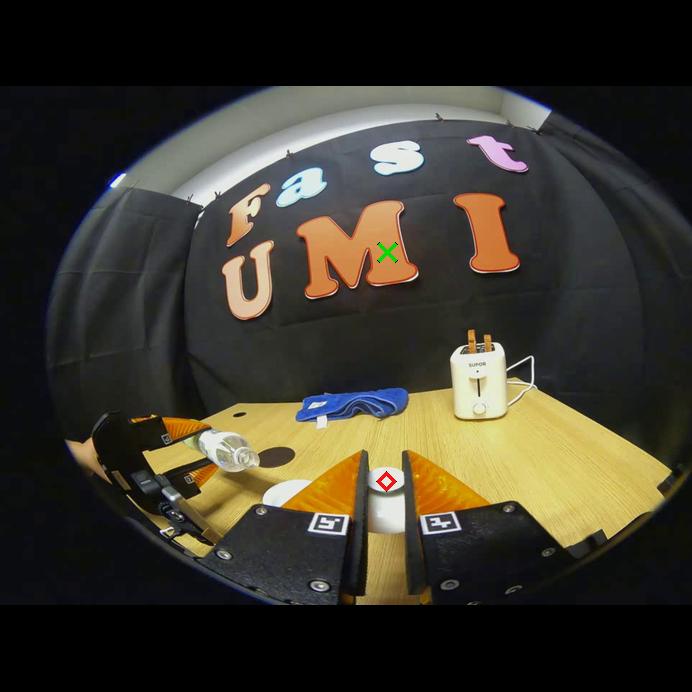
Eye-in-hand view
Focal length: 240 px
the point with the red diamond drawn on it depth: 10.9 centimeters
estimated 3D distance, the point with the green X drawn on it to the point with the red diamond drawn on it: 65.9 centimeters
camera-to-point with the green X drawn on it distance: 62.1 centimeters
